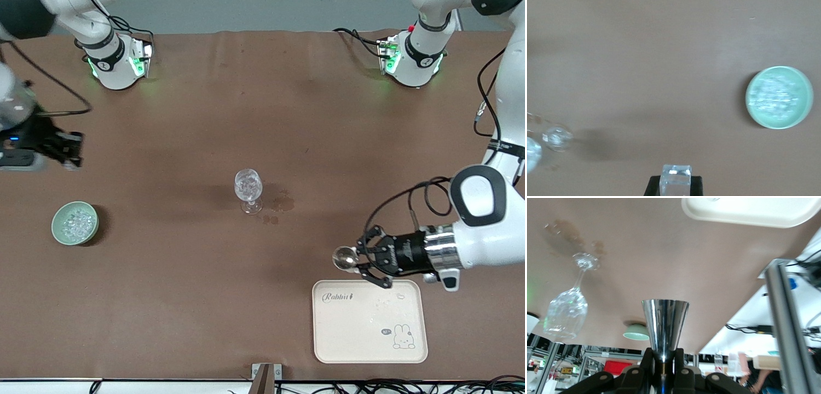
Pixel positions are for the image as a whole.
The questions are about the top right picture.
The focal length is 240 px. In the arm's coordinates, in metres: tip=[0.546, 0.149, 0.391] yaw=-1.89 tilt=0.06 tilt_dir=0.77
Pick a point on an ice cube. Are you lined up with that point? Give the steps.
Ice cube: pixel (676, 189)
Where the gripper would land: (675, 189)
Offset right in the image ≈ 0.003 m
Offset up in the image ≈ 0.010 m
Image right, in the arm's axes = (cos(yaw), sin(yaw)) = (cos(-1.89), sin(-1.89)) = (-0.314, -0.949)
Image up, in the arm's axes = (-sin(yaw), cos(yaw)) = (0.949, -0.314)
Move = offset right × image right + offset up × image up = 0.003 × (-0.314, -0.949) + 0.010 × (0.949, -0.314) = (0.009, -0.006) m
Goal = tip + move = (0.546, 0.149) + (0.009, -0.006) = (0.555, 0.143) m
Distance to move = √(0.009² + (-0.006)²) = 0.011 m
Lined up (within 0.02 m)? 0.011 < 0.02, so yes
